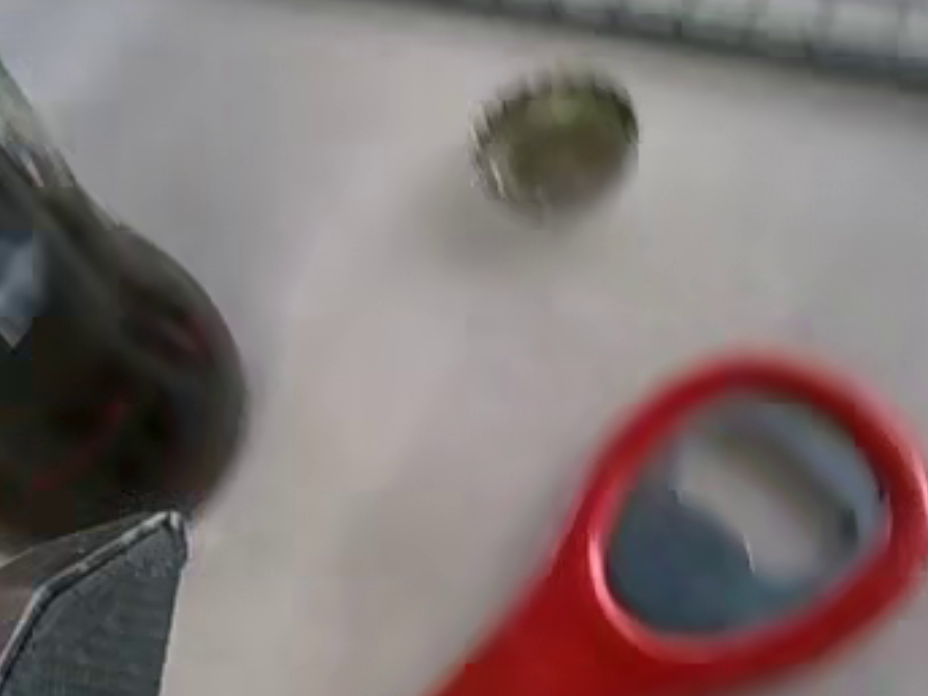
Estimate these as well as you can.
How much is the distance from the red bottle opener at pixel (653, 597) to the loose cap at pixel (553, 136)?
8.6 cm
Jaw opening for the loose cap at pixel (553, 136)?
2.9 cm
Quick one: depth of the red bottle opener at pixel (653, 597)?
15.0 cm
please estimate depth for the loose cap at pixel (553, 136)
18.9 cm
